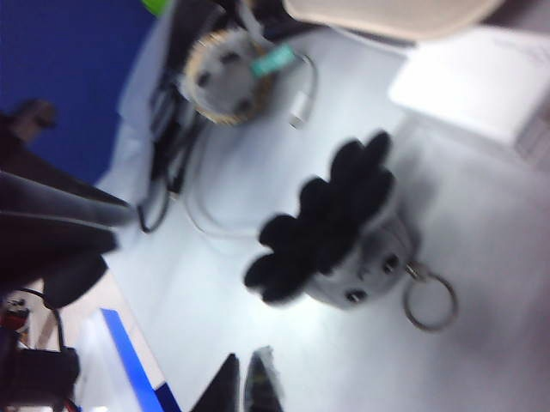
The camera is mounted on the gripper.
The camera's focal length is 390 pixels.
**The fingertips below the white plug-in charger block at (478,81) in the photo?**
Yes.

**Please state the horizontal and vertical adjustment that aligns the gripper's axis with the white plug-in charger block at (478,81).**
Right 8.7 centimetres, then up 4.1 centimetres.

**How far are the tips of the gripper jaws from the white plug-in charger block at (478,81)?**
Around 13.9 centimetres.

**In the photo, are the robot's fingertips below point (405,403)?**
No.

